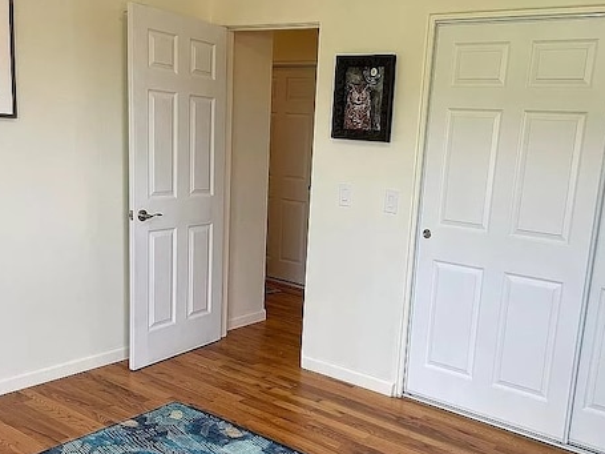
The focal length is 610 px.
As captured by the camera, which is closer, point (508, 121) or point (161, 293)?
point (508, 121)

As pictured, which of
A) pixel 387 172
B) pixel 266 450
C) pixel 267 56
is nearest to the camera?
pixel 266 450

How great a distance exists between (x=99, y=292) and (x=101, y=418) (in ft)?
2.77

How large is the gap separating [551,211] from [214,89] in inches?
81.3

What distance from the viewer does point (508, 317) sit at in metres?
2.88

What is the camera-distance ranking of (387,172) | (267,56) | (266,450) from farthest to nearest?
1. (267,56)
2. (387,172)
3. (266,450)

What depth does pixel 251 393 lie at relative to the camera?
3.25 metres

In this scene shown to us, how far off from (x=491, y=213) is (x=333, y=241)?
0.93m

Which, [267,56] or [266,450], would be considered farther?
[267,56]

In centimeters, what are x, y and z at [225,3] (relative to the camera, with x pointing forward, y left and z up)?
(380, 46, 133)

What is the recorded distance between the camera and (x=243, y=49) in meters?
4.08

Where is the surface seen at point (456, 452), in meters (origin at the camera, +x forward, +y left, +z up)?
(2.69, -0.70, -1.01)

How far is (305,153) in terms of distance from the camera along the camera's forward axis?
5512 mm

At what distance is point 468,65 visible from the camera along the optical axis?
9.54 ft

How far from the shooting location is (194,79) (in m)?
3.60

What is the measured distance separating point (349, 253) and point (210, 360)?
1095 millimetres

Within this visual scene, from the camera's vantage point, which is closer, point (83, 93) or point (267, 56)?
point (83, 93)

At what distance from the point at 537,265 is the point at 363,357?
3.64 feet

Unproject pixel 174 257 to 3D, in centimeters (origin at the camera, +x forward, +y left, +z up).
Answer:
(364, 74, -18)

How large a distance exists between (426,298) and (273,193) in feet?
9.37

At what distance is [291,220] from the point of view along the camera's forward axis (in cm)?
566

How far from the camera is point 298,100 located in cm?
551

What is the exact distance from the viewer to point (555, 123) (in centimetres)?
268
